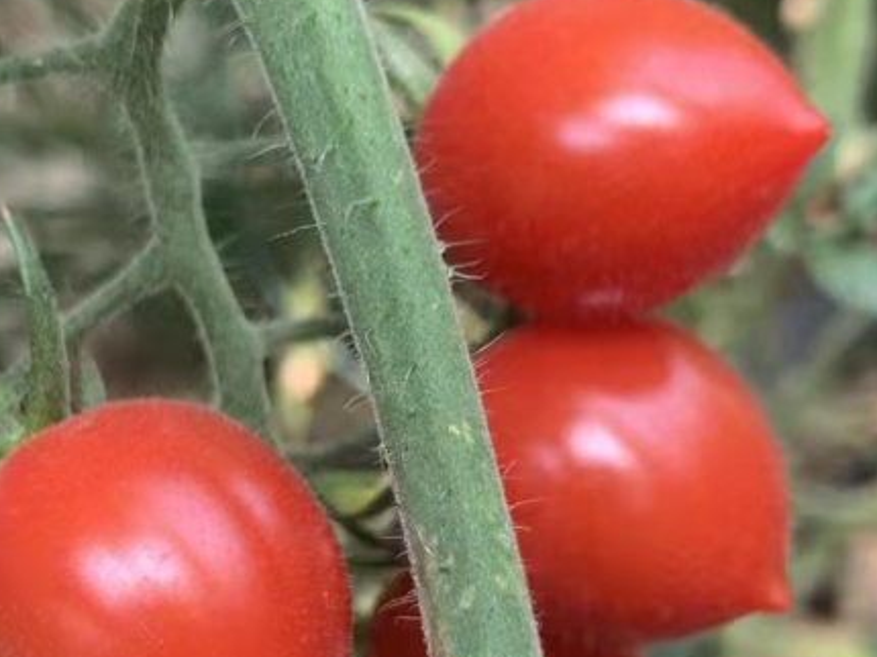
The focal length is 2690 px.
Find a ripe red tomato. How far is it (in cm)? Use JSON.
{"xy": [610, 147], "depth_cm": 25.9}
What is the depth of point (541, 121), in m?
0.26
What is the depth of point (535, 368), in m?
0.27
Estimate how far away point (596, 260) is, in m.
0.26
